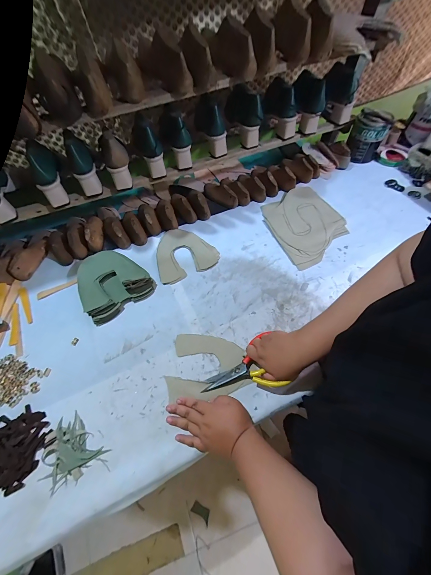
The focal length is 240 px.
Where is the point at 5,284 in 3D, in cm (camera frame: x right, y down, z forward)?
(-56.6, -0.9, 64.5)

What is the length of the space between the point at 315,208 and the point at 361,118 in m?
0.36

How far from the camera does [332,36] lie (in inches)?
22.44

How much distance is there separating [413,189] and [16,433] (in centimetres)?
122.8

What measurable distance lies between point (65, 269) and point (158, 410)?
47.7 centimetres

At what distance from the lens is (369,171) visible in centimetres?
84.2

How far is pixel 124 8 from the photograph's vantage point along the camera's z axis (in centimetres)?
65.8

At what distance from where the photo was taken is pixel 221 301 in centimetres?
62.1

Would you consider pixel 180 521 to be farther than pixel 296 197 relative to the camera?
Yes

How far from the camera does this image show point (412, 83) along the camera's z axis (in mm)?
1195

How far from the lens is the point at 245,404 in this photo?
0.50 m

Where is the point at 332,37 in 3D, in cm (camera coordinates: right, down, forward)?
(27.8, -59.3, 57.0)

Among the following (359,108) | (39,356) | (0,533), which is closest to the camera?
(0,533)

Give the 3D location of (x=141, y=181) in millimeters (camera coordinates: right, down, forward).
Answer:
(-216, -311, 702)

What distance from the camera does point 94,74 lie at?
48.7cm

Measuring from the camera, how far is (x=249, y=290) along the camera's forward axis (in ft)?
2.08

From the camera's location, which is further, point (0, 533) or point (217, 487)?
point (217, 487)

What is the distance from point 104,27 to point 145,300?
2.558 feet

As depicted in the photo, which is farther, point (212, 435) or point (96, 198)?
point (96, 198)

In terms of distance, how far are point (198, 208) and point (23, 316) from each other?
1.842 feet

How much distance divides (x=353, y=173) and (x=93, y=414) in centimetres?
105.3

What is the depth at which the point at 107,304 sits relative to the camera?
1.931ft

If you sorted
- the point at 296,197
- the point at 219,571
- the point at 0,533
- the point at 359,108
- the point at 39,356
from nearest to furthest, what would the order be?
the point at 0,533
the point at 39,356
the point at 296,197
the point at 219,571
the point at 359,108
